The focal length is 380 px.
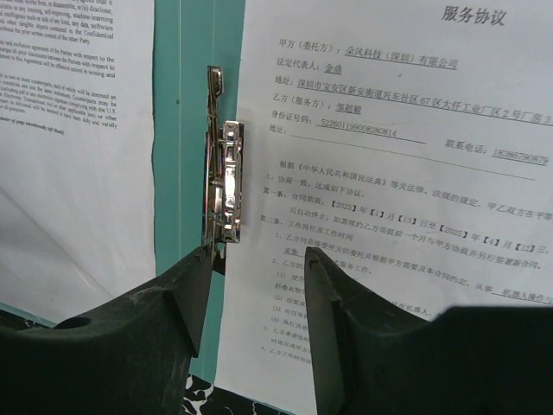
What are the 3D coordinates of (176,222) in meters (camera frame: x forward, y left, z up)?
(0.250, 0.067, -0.010)

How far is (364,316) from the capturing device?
0.077 metres

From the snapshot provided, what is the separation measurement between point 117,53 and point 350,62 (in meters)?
0.136

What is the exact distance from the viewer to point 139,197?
0.827 feet

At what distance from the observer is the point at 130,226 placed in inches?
10.36

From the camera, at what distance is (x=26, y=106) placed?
258mm

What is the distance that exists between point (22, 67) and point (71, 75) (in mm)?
44

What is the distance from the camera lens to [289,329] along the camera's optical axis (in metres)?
0.252

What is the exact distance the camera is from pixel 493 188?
7.32 inches

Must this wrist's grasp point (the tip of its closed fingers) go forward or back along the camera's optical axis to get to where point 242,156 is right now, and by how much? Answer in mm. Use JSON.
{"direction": "forward", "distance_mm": 68}

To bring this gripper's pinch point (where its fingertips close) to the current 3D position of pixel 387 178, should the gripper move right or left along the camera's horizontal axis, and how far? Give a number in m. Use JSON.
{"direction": "right", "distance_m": 0.068}

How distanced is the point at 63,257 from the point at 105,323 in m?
0.264

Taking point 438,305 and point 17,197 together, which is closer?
point 438,305

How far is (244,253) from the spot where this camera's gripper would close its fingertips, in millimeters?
93

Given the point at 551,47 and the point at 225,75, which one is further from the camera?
the point at 225,75

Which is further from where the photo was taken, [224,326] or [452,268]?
[224,326]

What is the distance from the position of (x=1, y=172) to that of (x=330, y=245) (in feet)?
0.842

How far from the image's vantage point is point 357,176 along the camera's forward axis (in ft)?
0.669

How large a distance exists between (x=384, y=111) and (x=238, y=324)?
0.171m

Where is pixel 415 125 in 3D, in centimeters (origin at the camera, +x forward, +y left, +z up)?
(18.7, -6.9, 4.1)

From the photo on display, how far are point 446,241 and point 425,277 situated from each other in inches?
0.98

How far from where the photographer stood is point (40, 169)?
0.271 meters

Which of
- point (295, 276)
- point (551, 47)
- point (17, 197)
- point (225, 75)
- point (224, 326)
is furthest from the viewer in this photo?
point (17, 197)

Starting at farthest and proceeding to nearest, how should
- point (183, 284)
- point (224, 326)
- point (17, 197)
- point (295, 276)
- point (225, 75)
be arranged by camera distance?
point (17, 197), point (224, 326), point (295, 276), point (225, 75), point (183, 284)

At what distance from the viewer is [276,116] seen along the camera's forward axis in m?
0.204

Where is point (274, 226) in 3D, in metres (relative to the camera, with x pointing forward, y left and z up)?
(0.228, 0.001, -0.011)

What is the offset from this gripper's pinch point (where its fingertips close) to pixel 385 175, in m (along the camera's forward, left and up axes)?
(0.050, -0.067, 0.036)
